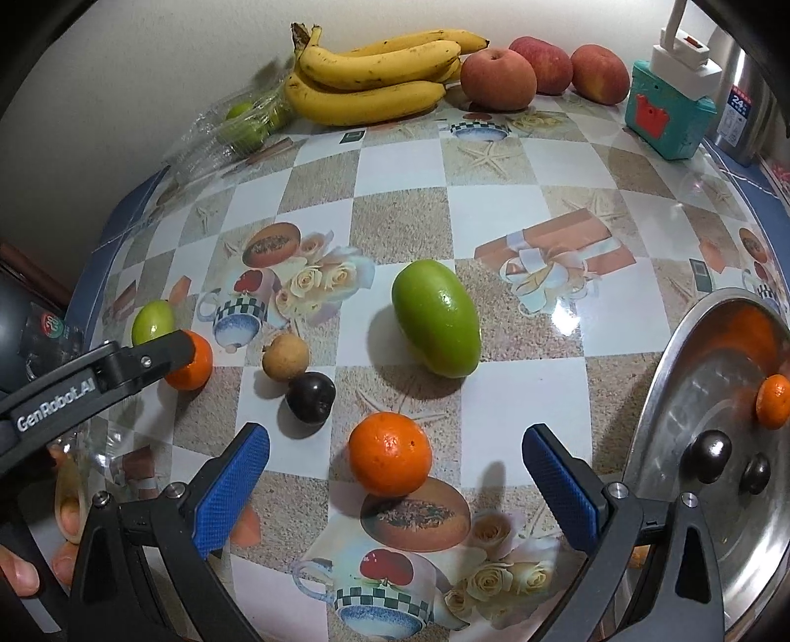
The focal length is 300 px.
Judging by the image, how wide do you think the oval green fruit near <434, 310> is in cm?
About 3.3 cm
wondering how long the oval green fruit near <434, 310> is
In cm, please.
About 5.6 cm
Give me the direct distance from the dark round fruit near <311, 393> to the oval green fruit near <434, 310>. In cm, please.
About 7.0 cm
